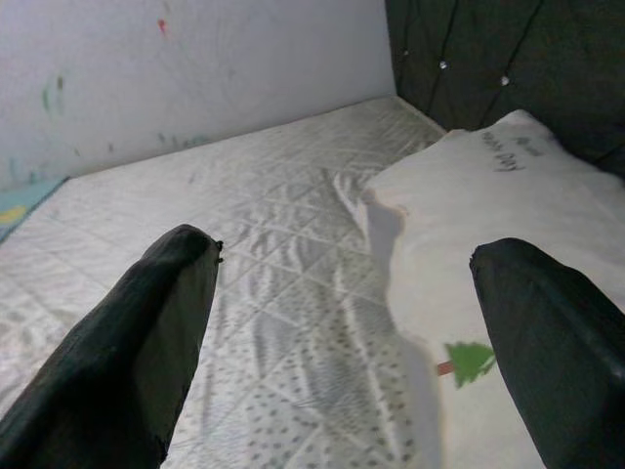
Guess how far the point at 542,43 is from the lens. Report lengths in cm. 61.9 cm
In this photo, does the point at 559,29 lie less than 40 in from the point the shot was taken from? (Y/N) Y
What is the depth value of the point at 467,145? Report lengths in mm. 615 mm
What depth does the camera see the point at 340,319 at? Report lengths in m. 0.597 m
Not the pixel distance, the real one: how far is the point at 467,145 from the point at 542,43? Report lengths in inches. 7.7 in
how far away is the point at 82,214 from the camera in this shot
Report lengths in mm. 1151 mm
